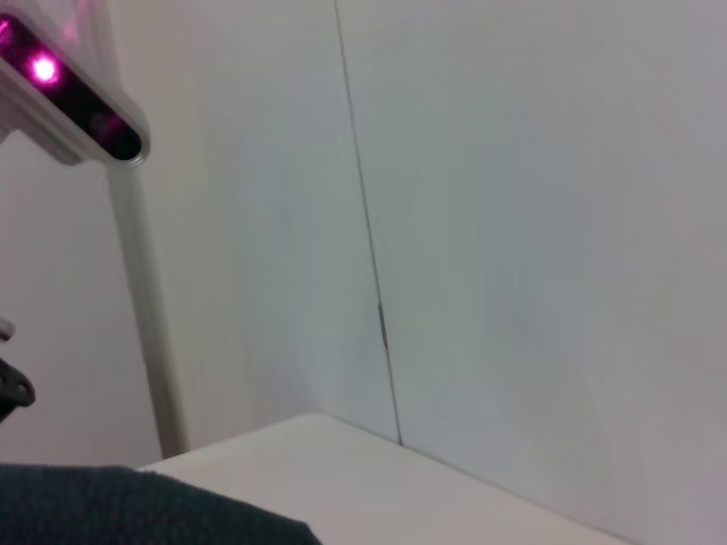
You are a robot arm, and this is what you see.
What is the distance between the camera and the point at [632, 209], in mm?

Approximately 432 mm.

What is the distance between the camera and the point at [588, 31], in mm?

Approximately 431 mm.

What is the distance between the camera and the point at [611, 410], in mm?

Approximately 475 mm.

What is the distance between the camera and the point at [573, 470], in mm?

Approximately 515 mm.

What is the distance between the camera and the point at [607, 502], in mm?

Approximately 493 mm.

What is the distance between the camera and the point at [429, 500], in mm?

Approximately 589 mm.

